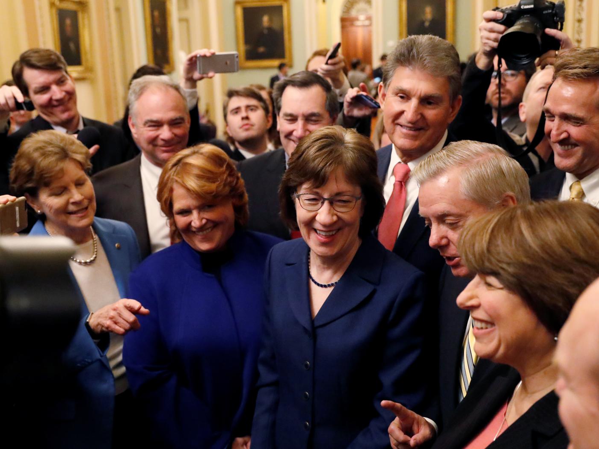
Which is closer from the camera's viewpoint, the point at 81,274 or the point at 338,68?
the point at 81,274

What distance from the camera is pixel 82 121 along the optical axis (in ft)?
14.0

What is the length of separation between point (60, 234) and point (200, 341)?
2.55 ft

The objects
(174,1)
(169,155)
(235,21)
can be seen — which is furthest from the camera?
(235,21)

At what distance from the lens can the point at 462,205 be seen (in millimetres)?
2009

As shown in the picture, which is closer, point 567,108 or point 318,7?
point 567,108

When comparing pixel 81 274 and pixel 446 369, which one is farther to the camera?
pixel 81 274

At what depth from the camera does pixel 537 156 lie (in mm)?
3793

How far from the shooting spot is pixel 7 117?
368cm

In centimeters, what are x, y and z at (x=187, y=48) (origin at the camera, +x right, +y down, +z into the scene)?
(-245, -386, 1410)

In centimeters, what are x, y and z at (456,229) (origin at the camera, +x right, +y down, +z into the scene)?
(49, 2, 203)

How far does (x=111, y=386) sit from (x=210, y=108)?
490 inches

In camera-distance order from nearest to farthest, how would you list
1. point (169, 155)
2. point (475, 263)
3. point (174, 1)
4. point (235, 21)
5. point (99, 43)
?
point (475, 263) → point (169, 155) → point (99, 43) → point (174, 1) → point (235, 21)

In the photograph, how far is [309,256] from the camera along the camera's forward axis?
2381 millimetres

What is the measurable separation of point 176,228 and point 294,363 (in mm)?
813

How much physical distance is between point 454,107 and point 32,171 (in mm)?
1776

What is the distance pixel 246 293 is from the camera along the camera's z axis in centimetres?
257

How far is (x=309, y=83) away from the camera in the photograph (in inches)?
133

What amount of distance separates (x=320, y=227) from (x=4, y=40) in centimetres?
718

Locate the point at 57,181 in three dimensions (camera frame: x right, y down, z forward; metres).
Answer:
(-1.00, -0.18, 2.67)

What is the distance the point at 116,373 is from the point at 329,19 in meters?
18.8

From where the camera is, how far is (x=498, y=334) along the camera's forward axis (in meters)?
1.50

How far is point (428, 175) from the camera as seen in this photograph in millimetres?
2114
